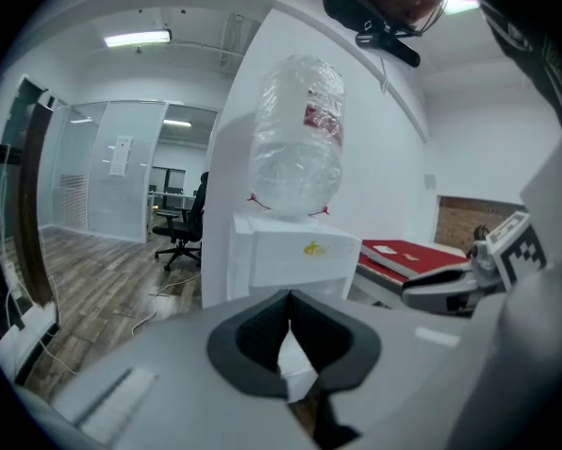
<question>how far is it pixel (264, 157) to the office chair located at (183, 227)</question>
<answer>approx 58.6 in</answer>
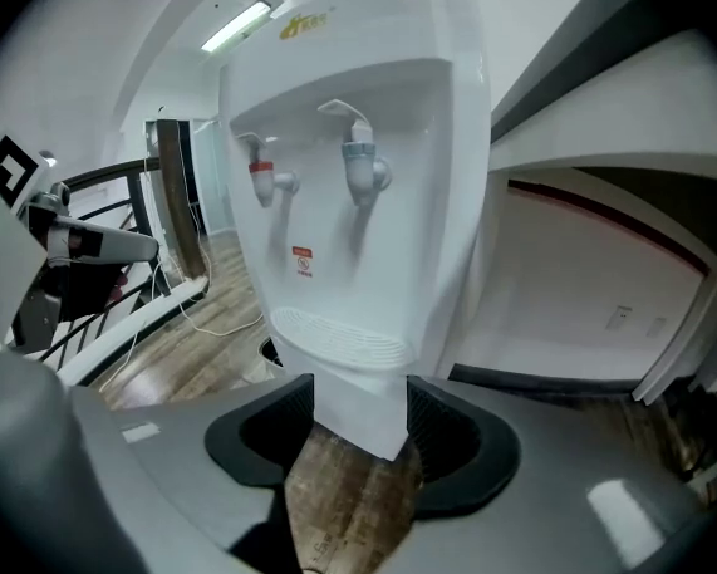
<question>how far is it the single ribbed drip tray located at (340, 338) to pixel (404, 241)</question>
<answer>approx 5.8 in</answer>
